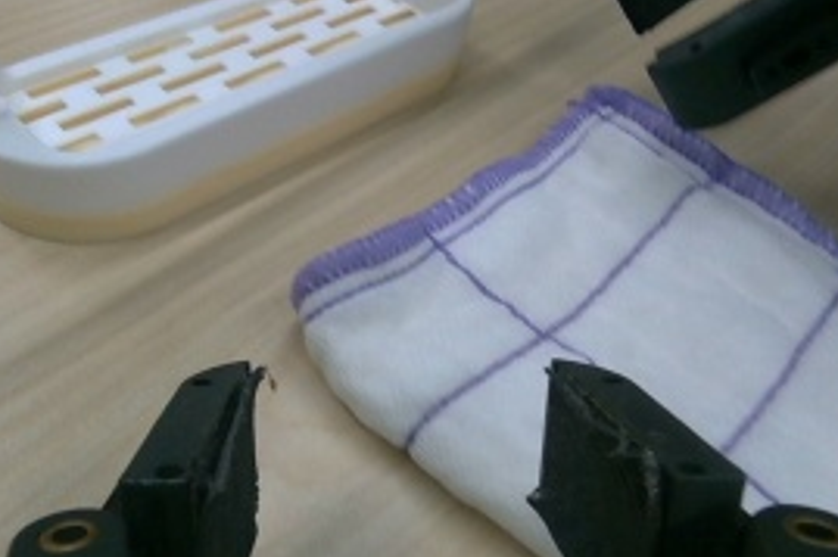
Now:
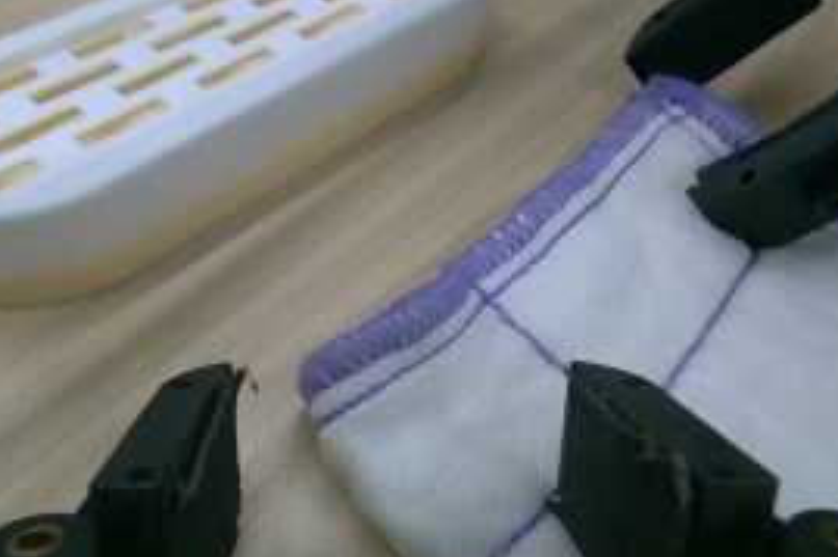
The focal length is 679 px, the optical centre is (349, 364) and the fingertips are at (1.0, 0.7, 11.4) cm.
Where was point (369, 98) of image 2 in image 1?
[359, 101]
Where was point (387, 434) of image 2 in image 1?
[355, 331]
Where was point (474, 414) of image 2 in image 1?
[423, 324]
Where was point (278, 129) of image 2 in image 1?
[286, 119]
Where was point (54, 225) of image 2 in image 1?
[114, 175]
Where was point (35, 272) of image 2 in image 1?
[95, 212]
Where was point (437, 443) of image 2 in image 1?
[394, 343]
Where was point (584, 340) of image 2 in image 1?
[511, 278]
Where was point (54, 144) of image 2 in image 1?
[111, 124]
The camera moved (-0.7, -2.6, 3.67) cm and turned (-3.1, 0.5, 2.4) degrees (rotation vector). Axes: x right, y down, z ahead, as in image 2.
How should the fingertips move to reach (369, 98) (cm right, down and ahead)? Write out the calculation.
In image 1: (359, 101)
Lens distortion: small
Corrected for the turn = (359, 101) rotated by (3.1, -0.5, -2.4) degrees = (341, 58)
Disparity in y = 58 - 98 = -40 px
Pixels from centre = 58 - 364 = -306 px
Depth = (focal length * move down - pixels from centre * move ahead) / disparity = (679 * (-2.6) - (-306) * 3.67) / (-40) = (-1765.4 - (-1123.02)) / (-40) = -642.38 / (-40) = 16.1 cm
Right of the camera = (x - centre x) * depth / focal length = (369 - 349) * 16.1 / 679 = 0.5 cm
Down from the camera = (y - centre y) * depth / focal length = (98 - 364) * 16.1 / 679 = -6.3 cm
Offset = (right, down, depth) - fingertips = (0.5, -6.3, 16.1) - (1.0, 0.7, 11.4) = (-0.5, -7.0, 4.7) cm
Between the fingers? no
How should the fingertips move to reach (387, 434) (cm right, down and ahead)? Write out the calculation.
In image 1: (355, 331)
Lens distortion: small
Corrected for the turn = (355, 331) rotated by (3.1, -0.5, -2.4) degrees = (347, 294)
Disparity in y = 294 - 434 = -140 px
Pixels from centre = 294 - 364 = -70 px
Depth = (focal length * move down - pixels from centre * move ahead) / disparity = (679 * (-2.6) - (-70) * 3.67) / (-140) = (-1765.4 - (-256.9)) / (-140) = -1508.5 / (-140) = 10.8 cm
Right of the camera = (x - centre x) * depth / focal length = (387 - 349) * 10.8 / 679 = 0.6 cm
Down from the camera = (y - centre y) * depth / focal length = (434 - 364) * 10.8 / 679 = 1.1 cm
Offset = (right, down, depth) - fingertips = (0.6, 1.1, 10.8) - (1.0, 0.7, 11.4) = (-0.4, 0.4, -0.6) cm
Between the fingers? yes
